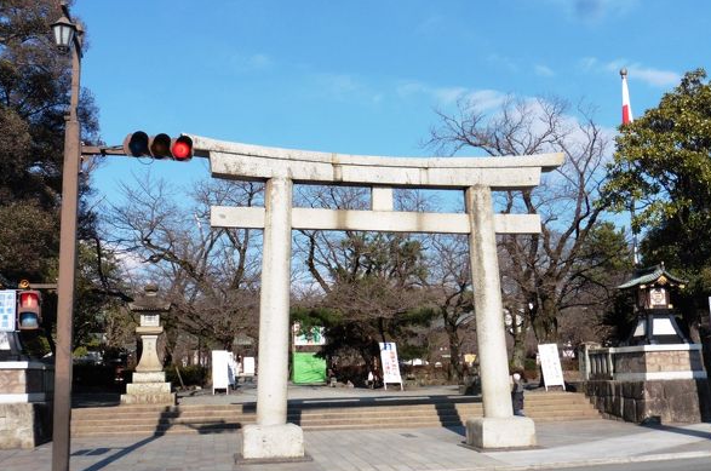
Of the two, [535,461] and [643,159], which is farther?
[643,159]

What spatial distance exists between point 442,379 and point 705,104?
2201cm

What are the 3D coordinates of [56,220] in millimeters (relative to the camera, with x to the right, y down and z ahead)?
(-8333, -404, 19581)

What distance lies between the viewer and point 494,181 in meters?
14.9

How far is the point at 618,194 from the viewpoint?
74.2ft

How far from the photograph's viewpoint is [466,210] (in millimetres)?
14938

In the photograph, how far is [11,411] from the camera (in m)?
16.3

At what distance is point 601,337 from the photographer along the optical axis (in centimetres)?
4508

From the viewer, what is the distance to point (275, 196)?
13.6 meters

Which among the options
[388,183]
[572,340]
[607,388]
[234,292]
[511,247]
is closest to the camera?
[388,183]

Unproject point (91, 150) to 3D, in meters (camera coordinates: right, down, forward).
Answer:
(-4.22, -1.35, 11.24)

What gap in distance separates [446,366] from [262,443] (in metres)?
31.0

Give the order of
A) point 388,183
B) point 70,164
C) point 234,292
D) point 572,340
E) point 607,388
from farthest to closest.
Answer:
point 572,340 → point 234,292 → point 607,388 → point 388,183 → point 70,164

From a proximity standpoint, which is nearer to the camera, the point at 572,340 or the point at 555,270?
the point at 555,270

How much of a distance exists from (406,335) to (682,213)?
18.4 meters

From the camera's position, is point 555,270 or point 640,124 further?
point 555,270

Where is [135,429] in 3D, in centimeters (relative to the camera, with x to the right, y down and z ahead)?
(-598, 526, 1900)

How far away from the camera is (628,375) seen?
20.0 m

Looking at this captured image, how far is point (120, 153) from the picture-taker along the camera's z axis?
1108 cm

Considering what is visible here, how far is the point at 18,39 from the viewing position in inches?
807

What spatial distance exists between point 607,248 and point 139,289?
77.8ft

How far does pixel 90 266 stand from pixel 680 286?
30.6m

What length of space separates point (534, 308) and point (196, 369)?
1852cm
